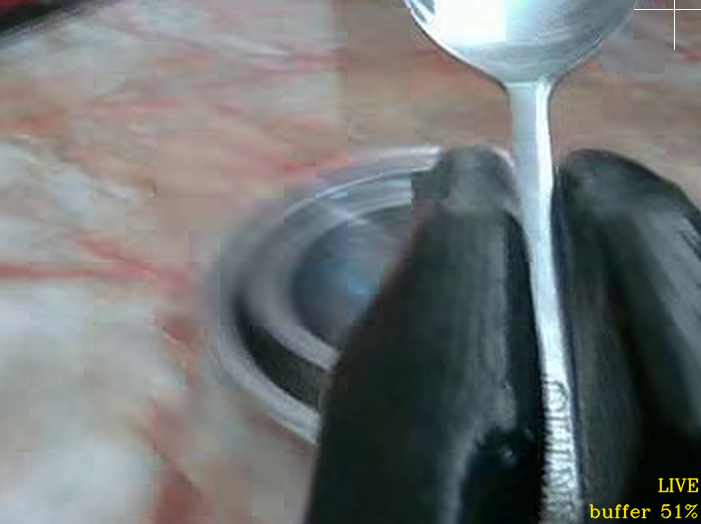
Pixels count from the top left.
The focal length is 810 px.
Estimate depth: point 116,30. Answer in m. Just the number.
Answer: 0.840
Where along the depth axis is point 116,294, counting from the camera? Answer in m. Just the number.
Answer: 0.328
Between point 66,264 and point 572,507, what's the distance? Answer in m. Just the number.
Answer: 0.315
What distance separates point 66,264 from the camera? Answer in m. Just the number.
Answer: 0.352
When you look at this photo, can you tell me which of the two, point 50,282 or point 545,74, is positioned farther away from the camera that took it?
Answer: point 50,282
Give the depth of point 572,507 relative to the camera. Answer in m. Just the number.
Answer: 0.071
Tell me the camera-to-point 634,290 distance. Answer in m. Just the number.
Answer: 0.066
